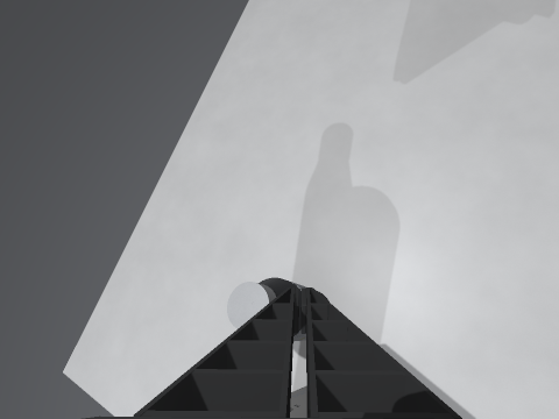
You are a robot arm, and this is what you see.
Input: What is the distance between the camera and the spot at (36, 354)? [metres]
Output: The depth is 1.544 metres.
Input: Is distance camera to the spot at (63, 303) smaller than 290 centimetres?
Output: Yes
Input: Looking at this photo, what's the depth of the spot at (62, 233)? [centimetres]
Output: The spot at (62, 233) sits about 176.2 centimetres away.
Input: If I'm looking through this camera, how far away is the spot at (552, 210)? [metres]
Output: Somewhere near 0.246 metres.
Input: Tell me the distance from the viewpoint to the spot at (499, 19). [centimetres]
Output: About 32.1 centimetres from the camera.
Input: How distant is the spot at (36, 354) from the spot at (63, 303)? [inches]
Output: About 9.3 inches, straight-line.
